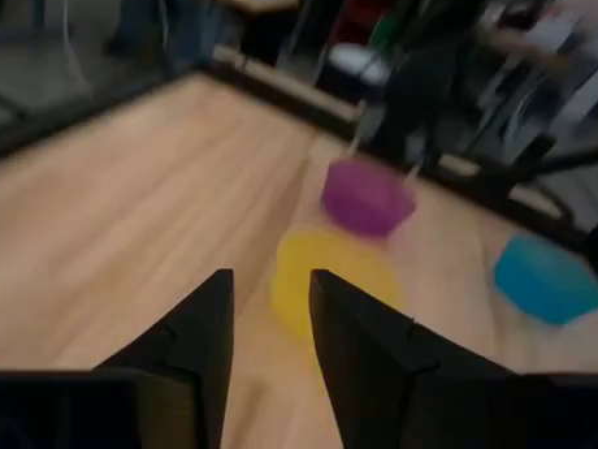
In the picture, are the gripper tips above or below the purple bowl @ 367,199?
below
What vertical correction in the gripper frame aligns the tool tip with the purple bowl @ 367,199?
down 9.9 centimetres
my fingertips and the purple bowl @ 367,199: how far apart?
~43.8 centimetres
